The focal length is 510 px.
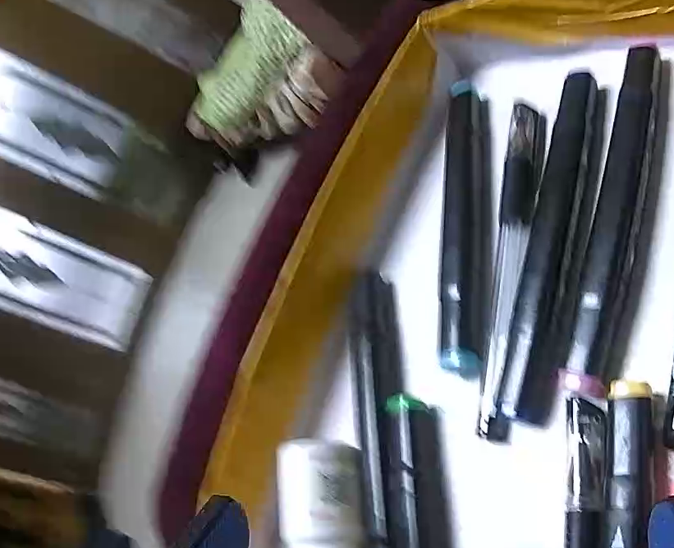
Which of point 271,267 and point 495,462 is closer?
point 495,462

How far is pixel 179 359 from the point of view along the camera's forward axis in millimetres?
2371

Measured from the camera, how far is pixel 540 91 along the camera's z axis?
202 mm

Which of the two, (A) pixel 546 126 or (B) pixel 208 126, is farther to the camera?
(B) pixel 208 126

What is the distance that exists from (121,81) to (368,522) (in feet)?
10.122

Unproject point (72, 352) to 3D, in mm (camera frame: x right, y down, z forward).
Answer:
(-1566, 375, 2654)

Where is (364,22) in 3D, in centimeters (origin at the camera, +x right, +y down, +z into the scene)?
(4.3, -68.6, 126.0)

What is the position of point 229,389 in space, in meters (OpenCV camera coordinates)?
(-0.067, 0.067, 0.297)

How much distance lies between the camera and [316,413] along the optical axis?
0.229m

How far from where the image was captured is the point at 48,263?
8.342 feet

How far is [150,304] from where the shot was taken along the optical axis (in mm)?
2943

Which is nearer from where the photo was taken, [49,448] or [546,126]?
[546,126]

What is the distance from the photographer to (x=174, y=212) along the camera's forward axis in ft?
9.753

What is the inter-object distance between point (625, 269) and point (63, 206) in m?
2.966

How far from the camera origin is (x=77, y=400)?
268.4 centimetres

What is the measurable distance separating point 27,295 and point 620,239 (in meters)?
2.986

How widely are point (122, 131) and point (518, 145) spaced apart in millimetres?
2980

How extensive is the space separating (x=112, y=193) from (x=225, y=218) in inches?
30.65

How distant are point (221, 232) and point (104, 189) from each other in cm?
83.6

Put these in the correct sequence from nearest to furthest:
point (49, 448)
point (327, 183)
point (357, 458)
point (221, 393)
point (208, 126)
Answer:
point (357, 458), point (327, 183), point (221, 393), point (208, 126), point (49, 448)

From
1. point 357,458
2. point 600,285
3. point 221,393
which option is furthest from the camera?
point 221,393

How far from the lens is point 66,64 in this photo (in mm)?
2447

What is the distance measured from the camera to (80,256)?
2663 mm
